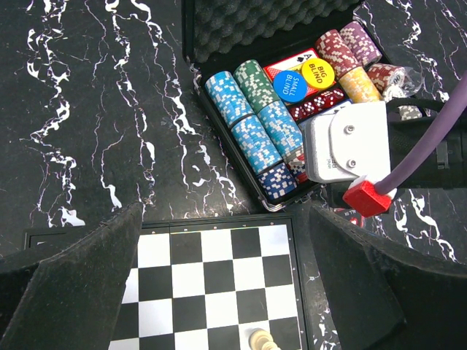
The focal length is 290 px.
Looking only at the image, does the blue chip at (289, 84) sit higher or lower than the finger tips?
In the image, the blue chip at (289, 84) appears higher than the finger tips.
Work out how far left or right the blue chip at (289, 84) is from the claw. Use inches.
Approximately 3.4 in to the right.
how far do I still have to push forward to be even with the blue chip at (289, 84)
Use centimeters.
Something like 27.5 cm.
